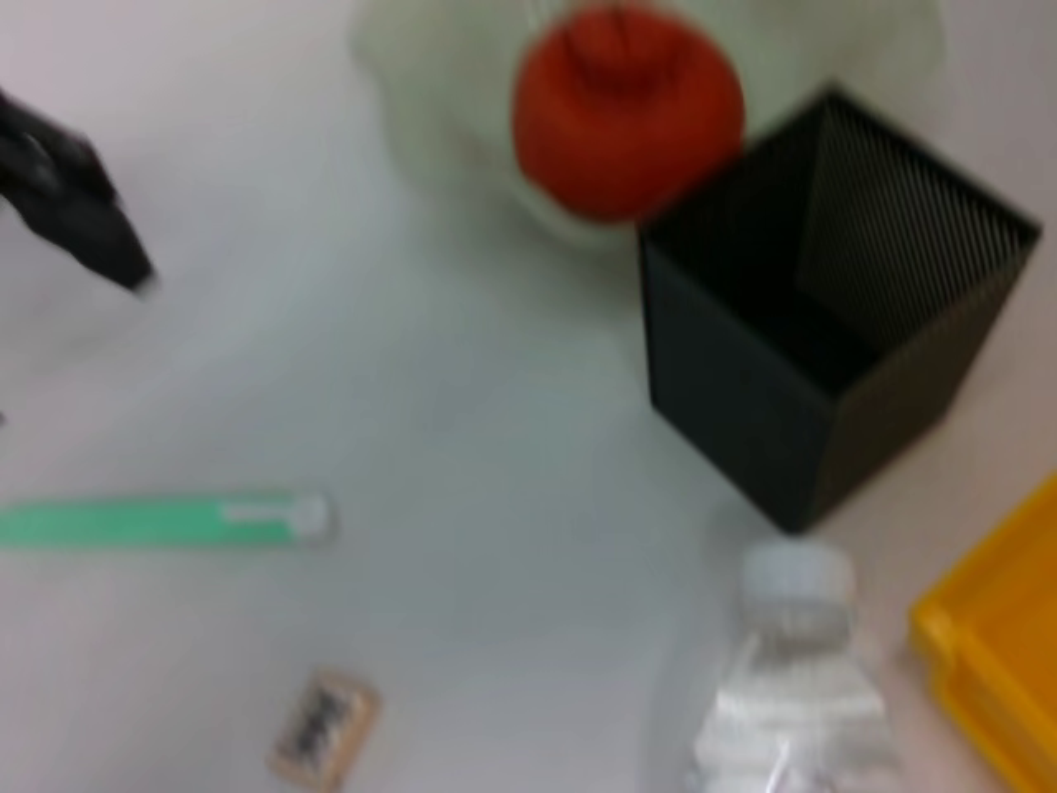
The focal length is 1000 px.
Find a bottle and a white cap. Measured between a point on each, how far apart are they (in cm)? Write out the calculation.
Bottle: pixel (798, 717), depth ≈ 29.7 cm
White cap: pixel (783, 570), depth ≈ 29.2 cm
Gap across the image ≈ 4.4 cm
Depth gap = 29.7 - 29.2 = 0.5 cm
Straight-line distance = √(gap across the image² + depth gap²) = √(4.4² + 0.5²) = 4.4 cm
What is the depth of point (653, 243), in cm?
25.9
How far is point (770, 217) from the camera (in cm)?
30.1
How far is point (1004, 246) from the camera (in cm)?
26.2
